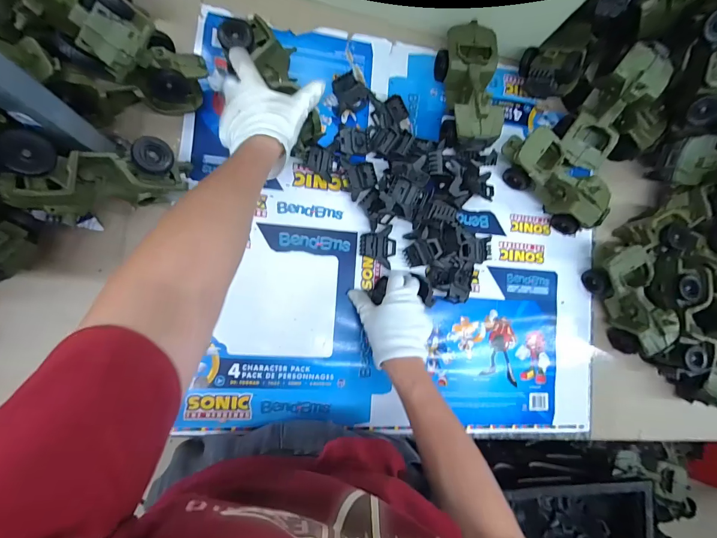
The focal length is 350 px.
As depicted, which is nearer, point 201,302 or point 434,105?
point 201,302

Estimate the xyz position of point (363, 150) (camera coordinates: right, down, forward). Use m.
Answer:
(0.008, -0.184, 0.542)

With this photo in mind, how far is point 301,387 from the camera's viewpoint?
1.711ft

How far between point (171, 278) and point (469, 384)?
479 millimetres

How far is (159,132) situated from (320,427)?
480 millimetres

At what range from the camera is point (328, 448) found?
372 millimetres

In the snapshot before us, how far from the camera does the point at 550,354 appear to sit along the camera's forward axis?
0.588 metres

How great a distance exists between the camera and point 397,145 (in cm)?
53.9

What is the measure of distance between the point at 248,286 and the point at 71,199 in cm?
22.5

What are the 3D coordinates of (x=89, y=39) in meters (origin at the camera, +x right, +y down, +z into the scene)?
(-0.282, -0.240, 0.370)

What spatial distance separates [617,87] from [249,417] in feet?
2.389

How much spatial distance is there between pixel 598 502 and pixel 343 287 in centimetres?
73.5

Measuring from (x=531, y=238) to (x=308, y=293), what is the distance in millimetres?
388

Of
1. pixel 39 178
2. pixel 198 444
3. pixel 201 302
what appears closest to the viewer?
pixel 201 302

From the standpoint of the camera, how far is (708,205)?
0.574 meters

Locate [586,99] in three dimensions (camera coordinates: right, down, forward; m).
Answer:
(0.368, -0.274, 0.567)

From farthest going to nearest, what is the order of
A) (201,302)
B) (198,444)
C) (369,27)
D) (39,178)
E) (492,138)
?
(369,27) → (492,138) → (198,444) → (39,178) → (201,302)

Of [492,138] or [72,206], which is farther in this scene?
[492,138]

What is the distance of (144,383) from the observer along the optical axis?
0.598 ft

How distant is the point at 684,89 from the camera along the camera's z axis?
539mm

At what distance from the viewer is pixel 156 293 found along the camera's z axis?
223 millimetres

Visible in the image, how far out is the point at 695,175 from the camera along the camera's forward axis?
57.3 centimetres

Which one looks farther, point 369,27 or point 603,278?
point 369,27
